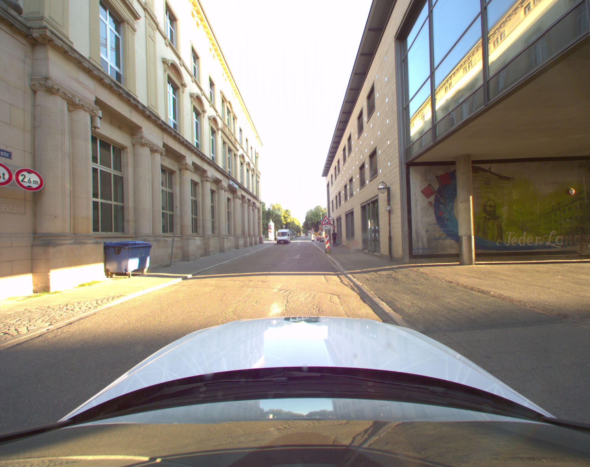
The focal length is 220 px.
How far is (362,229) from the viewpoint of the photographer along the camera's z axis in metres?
15.8

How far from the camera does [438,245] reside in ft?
30.3

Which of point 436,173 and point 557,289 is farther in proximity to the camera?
point 436,173

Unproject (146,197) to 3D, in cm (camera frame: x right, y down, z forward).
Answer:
(-701, -158, 1011)

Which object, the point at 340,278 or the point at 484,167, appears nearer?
the point at 340,278

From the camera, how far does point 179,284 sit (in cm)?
765

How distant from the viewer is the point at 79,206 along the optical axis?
7100 mm

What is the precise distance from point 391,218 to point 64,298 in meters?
11.6

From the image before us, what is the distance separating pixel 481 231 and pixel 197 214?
16830 millimetres

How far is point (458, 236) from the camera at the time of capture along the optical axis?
357 inches

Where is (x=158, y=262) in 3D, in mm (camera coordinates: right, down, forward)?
(-6769, 1433, 10656)

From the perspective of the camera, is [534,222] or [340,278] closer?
[340,278]

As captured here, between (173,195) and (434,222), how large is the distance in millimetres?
14014

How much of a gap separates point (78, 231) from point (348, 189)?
17563mm

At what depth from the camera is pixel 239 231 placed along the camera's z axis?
24.7 m

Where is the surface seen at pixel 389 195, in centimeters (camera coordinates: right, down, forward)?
(425, -168, 1040)

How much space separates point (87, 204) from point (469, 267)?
1316cm

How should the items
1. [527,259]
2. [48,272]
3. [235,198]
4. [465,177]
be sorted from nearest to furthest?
[48,272] → [465,177] → [527,259] → [235,198]

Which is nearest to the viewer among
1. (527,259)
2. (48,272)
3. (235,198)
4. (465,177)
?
(48,272)

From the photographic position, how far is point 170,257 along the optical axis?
12.3 meters

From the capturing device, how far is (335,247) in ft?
75.9

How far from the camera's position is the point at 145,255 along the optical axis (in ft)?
29.3

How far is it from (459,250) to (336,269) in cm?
495
